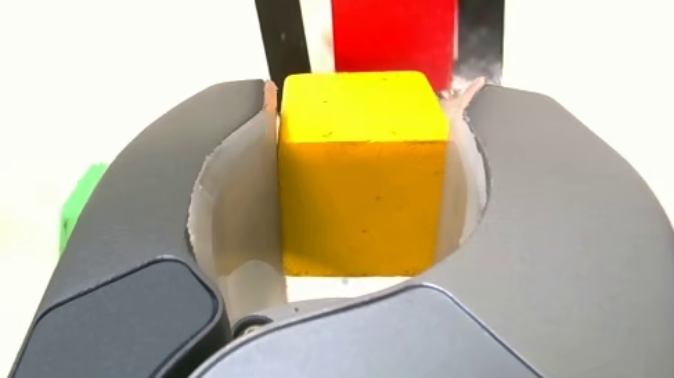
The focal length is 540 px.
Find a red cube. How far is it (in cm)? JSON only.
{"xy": [395, 15], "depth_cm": 17.6}
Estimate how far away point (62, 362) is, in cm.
6.3
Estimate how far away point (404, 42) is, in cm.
18.0
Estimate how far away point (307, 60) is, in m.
0.230
